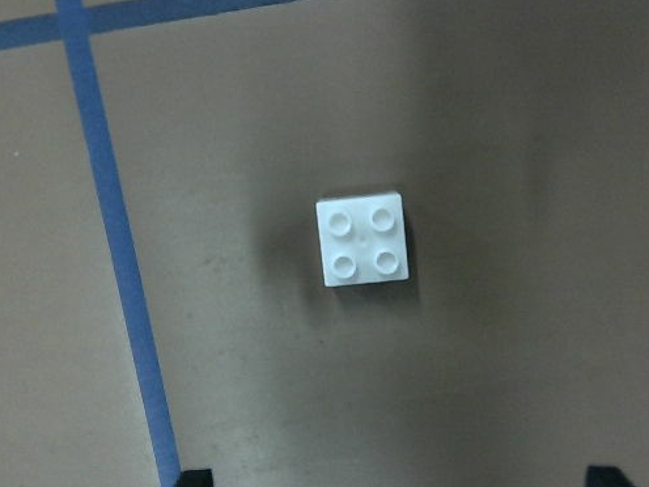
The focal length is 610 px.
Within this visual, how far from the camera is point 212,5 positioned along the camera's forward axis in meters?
0.23

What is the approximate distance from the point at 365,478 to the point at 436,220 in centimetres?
11.4

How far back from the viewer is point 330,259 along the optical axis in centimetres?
22.5

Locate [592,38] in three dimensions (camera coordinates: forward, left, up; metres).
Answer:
(0.228, -0.102, 0.078)

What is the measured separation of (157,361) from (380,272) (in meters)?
0.10

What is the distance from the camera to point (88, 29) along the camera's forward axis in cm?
23.8

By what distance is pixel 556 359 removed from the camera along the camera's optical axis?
24.5 cm

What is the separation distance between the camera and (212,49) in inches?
9.29

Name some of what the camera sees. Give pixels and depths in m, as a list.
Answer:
- block (364,240): 0.224 m

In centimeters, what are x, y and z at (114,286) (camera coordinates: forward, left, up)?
(25.1, 8.5, -1.7)

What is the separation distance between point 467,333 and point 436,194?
0.192ft

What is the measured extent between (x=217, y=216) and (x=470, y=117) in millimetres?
107

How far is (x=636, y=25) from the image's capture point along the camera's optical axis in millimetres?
226

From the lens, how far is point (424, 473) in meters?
0.25

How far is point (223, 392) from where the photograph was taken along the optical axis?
0.25 meters
